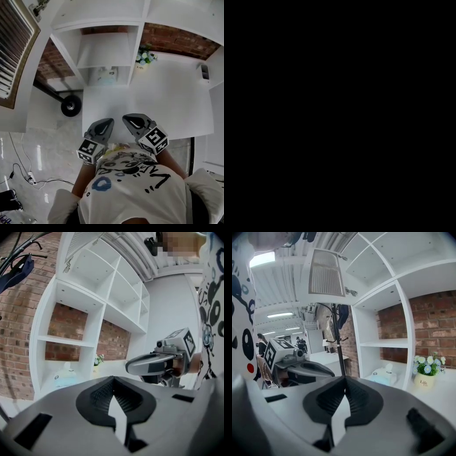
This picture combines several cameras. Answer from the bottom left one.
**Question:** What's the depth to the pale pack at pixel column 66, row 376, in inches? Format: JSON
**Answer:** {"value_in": 11.2}

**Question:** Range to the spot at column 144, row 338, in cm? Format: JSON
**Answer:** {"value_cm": 85.3}

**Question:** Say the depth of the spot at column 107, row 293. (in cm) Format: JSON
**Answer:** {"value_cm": 34.7}

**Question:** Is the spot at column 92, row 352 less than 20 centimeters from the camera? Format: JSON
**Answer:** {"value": false}

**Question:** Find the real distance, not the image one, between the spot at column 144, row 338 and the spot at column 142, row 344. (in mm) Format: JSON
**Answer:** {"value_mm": 81}

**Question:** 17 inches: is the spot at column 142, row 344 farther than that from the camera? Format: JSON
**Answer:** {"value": true}

